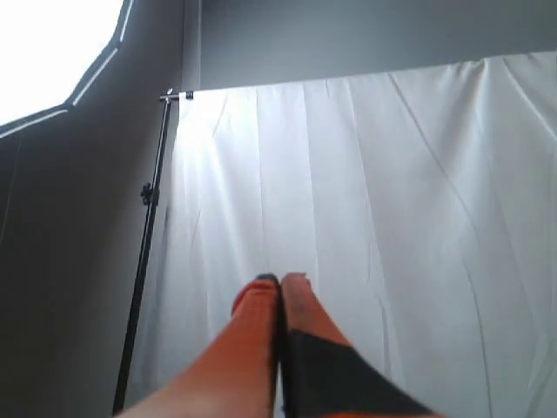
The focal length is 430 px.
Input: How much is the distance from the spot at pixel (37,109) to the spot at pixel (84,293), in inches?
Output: 17.9
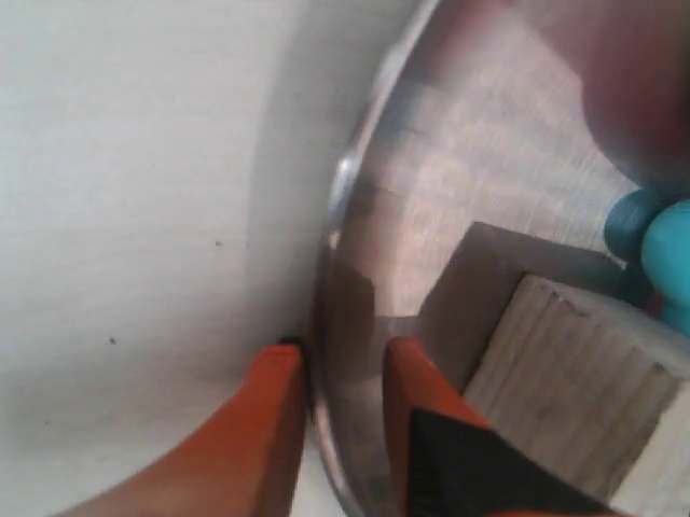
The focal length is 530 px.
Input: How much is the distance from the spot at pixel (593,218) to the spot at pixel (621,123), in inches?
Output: 0.9
